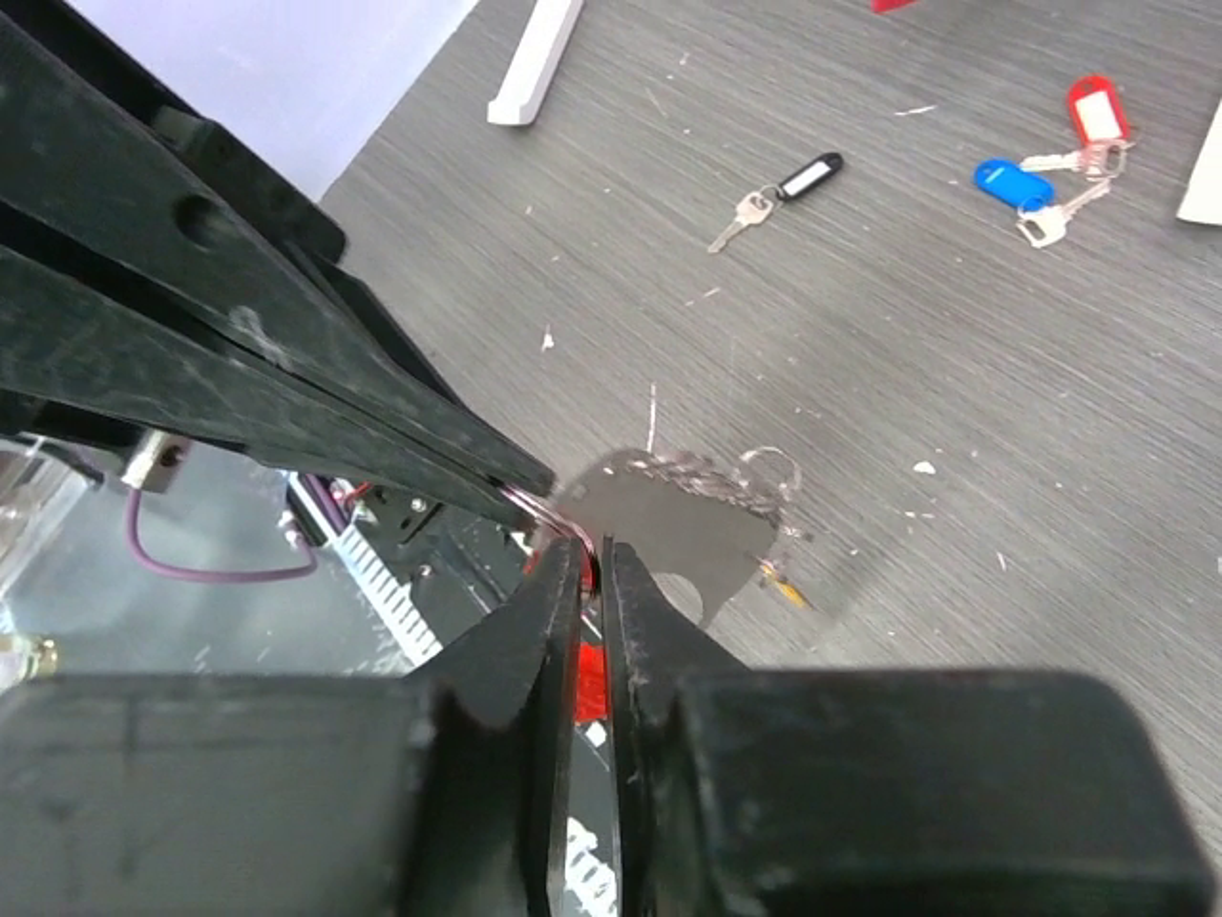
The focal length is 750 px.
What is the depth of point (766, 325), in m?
0.493
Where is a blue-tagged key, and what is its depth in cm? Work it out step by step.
Location: (1028, 191)
Edge pixels: (978, 166), (1048, 203)
Size in pixels = √((1048 − 978)² + (203 − 166)²) = 79 px
True size ≈ 4.8 cm
Depth = focal length × true size ÷ size in pixels = 750 × 4.8 ÷ 79 = 45.6 cm
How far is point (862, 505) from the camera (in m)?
0.439
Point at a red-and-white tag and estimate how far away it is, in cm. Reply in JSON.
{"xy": [1096, 109], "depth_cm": 43.0}
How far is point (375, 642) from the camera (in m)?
0.559
